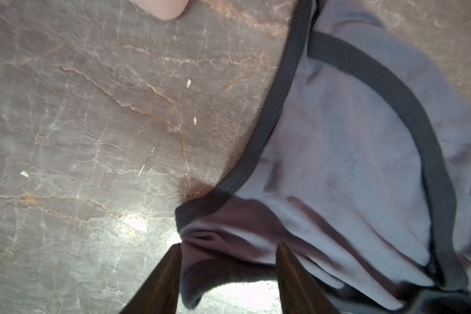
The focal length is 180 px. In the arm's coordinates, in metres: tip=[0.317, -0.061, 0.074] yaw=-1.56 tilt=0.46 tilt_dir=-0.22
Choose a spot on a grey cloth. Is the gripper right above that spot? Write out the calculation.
Grey cloth: pixel (332, 195)
Going straight down, the gripper lands at: (220, 209)
Offset right in the image ≈ 0.098 m
Offset up in the image ≈ 0.009 m
Image right, in the arm's axes = (cos(yaw), sin(yaw)) = (cos(-1.56), sin(-1.56)) = (0.011, -1.000)
Image up, in the arm's axes = (-sin(yaw), cos(yaw)) = (1.000, 0.011)
Move = offset right * image right + offset up * image up = 0.098 * (0.011, -1.000) + 0.009 * (1.000, 0.011) = (0.010, -0.098) m
New position = tip + move = (0.317, -0.061) + (0.010, -0.098) = (0.327, -0.159) m
Length of the move = sqrt(0.010^2 + (-0.098)^2) = 0.099 m
Lined up (within 0.02 m)? 0.099 >= 0.02, so no
